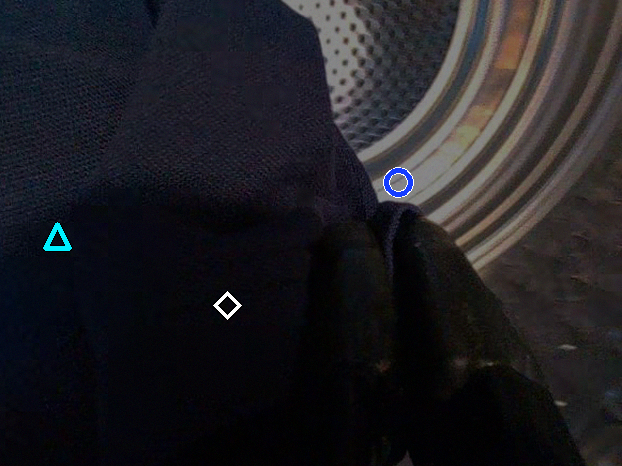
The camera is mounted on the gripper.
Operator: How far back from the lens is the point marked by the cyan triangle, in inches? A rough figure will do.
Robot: About 3 in from the camera.
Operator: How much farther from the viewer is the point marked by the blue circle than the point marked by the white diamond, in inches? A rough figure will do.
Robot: Roughly 15 in.
